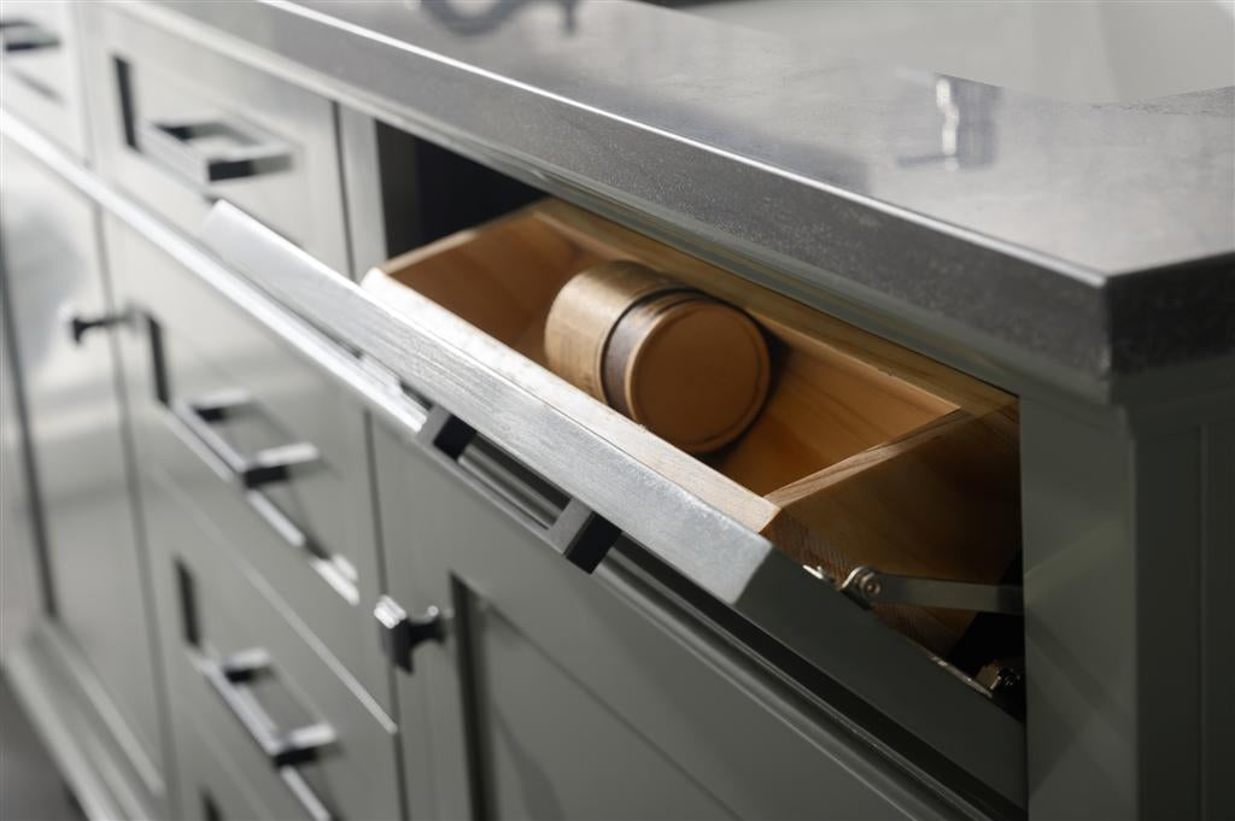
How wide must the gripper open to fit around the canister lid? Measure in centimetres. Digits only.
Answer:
7.3
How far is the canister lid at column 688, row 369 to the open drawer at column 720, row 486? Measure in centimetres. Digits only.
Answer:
17.6
